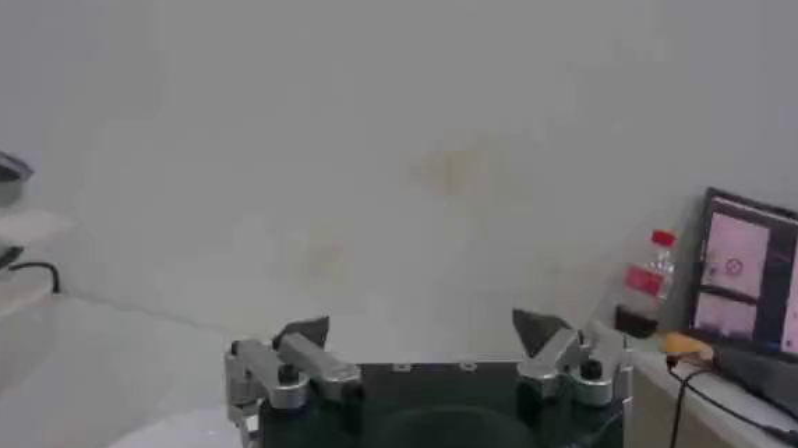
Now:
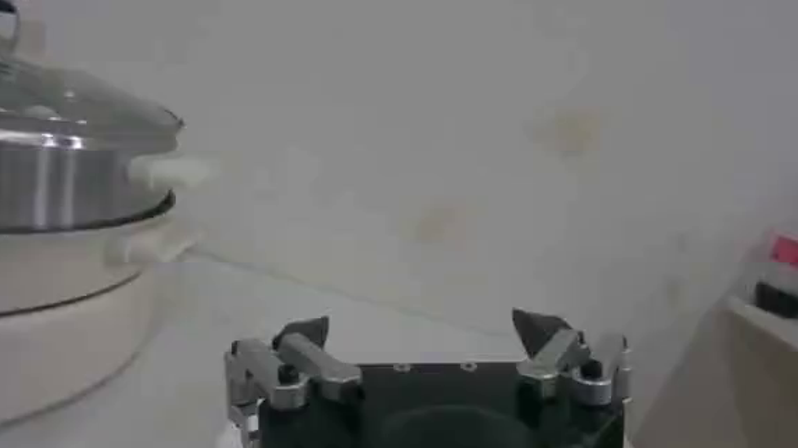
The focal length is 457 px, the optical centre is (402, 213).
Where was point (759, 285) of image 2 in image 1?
[616, 310]
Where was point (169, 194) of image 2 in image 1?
[14, 248]
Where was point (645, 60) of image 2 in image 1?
[512, 107]
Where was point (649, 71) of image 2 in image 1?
[517, 117]
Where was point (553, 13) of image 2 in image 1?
[428, 62]
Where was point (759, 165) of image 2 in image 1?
[615, 201]
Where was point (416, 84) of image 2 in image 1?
[301, 125]
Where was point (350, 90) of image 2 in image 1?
[236, 129]
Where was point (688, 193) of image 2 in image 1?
[556, 227]
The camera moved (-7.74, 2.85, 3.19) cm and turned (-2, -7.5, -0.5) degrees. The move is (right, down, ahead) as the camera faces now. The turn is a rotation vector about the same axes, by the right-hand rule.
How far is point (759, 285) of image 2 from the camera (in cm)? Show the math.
Match in image 1: (616, 310)
Lens distortion: small
With the camera's turn undone = (616, 310) rotated by (2, 7.5, 0.5) degrees = (691, 302)
Shift in x = 691 - 759 = -68 px
Pixels from centre = 691 - 402 = 289 px
Depth = (focal length * move right - pixels from centre * move ahead) / shift = (457 * (-7.74) - 289 * 3.19) / (-68) = (-3537.18 - 921.91) / (-68) = -4459.09 / (-68) = 65.6 cm
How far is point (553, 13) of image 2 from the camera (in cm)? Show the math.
Match in image 1: (428, 62)
Lens distortion: small
With the camera's turn undone = (428, 62) rotated by (2, 7.5, 0.5) degrees = (491, 42)
Shift in x = 491 - 553 = -62 px
Pixels from centre = 491 - 402 = 89 px
Depth = (focal length * move right - pixels from centre * move ahead) / shift = (457 * (-7.74) - 89 * 3.19) / (-62) = (-3537.18 - 283.91) / (-62) = -3821.09 / (-62) = 61.6 cm
